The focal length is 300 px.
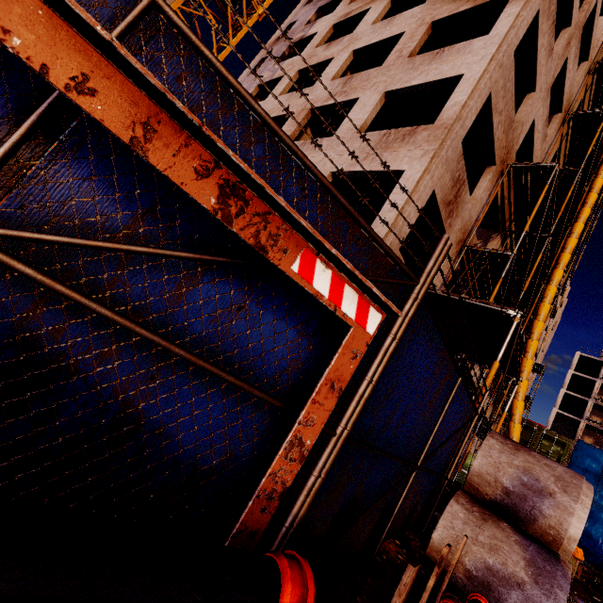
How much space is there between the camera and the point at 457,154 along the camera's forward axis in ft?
29.7

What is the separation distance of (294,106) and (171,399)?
17040mm

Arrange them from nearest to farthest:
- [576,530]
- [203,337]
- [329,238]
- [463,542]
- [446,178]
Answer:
[203,337]
[329,238]
[463,542]
[576,530]
[446,178]

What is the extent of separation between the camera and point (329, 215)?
1.75 m

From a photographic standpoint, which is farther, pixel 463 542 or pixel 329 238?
pixel 463 542

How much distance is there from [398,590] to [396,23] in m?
19.1

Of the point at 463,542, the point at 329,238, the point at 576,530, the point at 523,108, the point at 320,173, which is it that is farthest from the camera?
the point at 523,108

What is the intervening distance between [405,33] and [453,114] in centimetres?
716

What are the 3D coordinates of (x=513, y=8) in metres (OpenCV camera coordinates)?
(6.83, -9.40, 9.69)

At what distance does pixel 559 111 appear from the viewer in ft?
51.9

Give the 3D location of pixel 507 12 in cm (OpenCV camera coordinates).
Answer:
(667, -936, 977)

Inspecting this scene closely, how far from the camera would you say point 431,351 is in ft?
8.93

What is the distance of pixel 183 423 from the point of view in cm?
148

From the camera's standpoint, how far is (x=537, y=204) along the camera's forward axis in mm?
10406

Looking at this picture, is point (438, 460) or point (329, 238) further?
point (438, 460)

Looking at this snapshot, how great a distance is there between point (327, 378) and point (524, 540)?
4.25m

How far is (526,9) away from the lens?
959 centimetres

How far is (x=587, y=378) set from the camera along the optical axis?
55250mm

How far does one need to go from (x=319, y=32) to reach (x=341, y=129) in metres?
12.4

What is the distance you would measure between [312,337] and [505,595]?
402 centimetres

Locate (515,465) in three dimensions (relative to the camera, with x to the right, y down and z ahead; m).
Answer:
(3.05, 2.34, 4.29)

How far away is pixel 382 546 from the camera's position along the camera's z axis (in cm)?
332

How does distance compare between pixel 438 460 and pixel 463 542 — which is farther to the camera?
pixel 438 460
